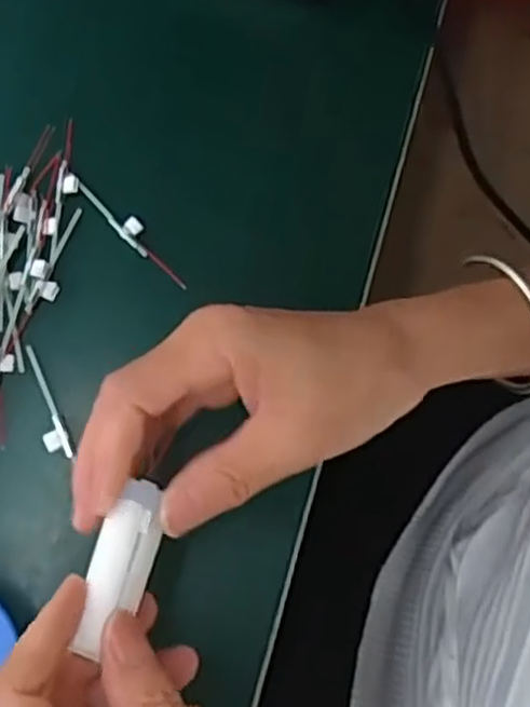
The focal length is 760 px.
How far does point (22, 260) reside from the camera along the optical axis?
0.365m

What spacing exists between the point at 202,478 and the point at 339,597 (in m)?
0.254

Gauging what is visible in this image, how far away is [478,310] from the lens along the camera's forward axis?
1.083 ft

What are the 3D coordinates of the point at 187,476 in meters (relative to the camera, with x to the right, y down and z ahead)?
(-0.029, 0.043, 0.281)

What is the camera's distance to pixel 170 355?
0.894 feet

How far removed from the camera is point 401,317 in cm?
31.3

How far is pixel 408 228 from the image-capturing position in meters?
1.306

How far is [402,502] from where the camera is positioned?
52.5cm

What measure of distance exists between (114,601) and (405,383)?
0.419ft

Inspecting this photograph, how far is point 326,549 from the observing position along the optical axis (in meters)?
0.514

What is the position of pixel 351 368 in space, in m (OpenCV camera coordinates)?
(0.029, 0.004, 0.285)

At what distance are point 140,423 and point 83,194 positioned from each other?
156mm

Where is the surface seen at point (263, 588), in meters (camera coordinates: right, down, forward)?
(-0.004, 0.114, 0.408)

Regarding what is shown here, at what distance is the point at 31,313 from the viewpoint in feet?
1.181

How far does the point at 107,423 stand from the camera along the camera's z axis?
26.9 centimetres

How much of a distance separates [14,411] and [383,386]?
0.557 ft
